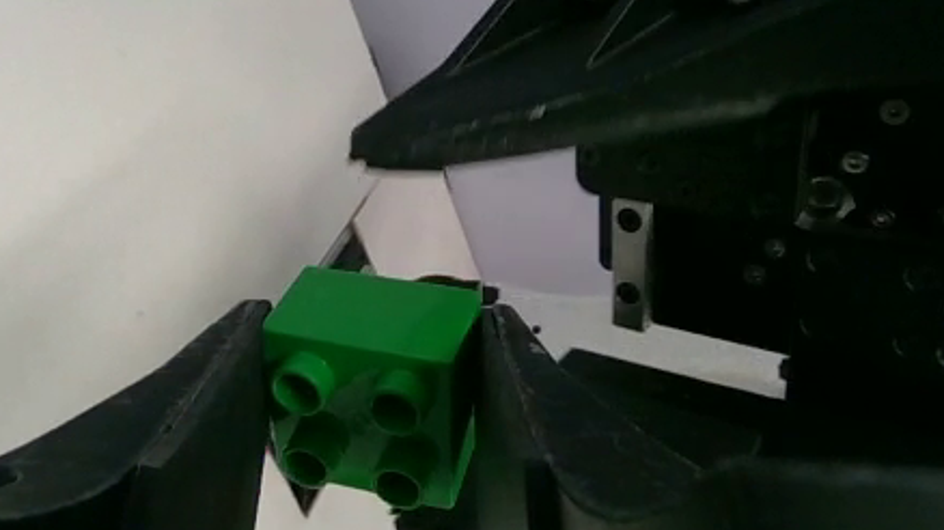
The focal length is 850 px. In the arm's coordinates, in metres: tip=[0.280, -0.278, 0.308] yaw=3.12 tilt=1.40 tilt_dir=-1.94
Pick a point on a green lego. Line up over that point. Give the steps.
Green lego: pixel (367, 354)
Spot straight below the gripper: left of the image
Gap right in the image ≈ -0.017 m, ignoring height (the point only appears right of the landing spot because of the viewpoint)
Gap up in the image ≈ -0.009 m
Image right, in the arm's axes = (cos(yaw), sin(yaw)) = (cos(3.12), sin(3.12)) = (-1.000, 0.022)
Image up, in the arm's axes = (-sin(yaw), cos(yaw)) = (-0.022, -1.000)
Move = gap right × image right + gap up × image up = -0.017 × (-1.000, 0.022) + (-0.009) × (-0.022, -1.000) = (0.017, 0.009) m
New position = tip + move = (0.280, -0.278) + (0.017, 0.009) = (0.297, -0.269) m
Length of the move = √(0.017² + 0.009²) = 0.019 m
Lined up to begin with (within 0.02 m)? 0.019 < 0.02, so yes
